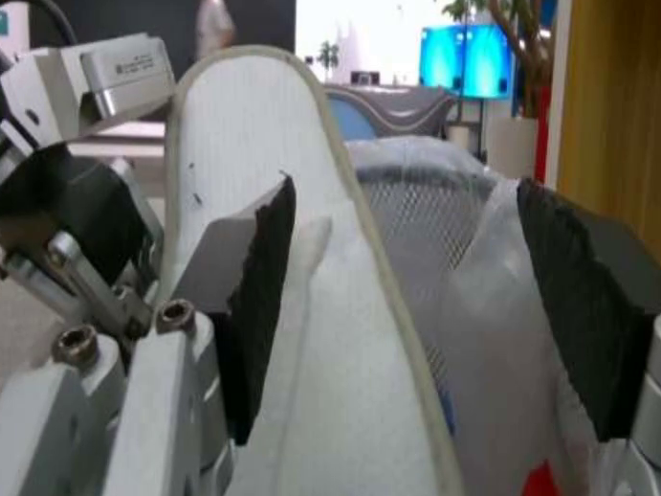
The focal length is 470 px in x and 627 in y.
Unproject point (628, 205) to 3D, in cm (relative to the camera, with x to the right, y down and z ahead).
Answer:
(52.2, -5.5, 75.6)

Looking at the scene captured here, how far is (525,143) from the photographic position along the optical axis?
177.2 cm

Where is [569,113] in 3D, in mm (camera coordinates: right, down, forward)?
(379, -159, 690)

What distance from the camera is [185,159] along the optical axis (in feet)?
0.659

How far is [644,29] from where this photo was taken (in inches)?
28.02

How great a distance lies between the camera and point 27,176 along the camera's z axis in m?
0.179

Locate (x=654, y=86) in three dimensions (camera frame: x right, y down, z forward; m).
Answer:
(0.568, -0.211, 0.743)

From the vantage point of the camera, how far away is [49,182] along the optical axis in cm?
18.4

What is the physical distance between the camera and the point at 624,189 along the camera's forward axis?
0.745 meters

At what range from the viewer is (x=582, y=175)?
0.695 meters

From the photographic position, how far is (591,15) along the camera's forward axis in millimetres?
655

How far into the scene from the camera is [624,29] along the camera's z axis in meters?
0.689
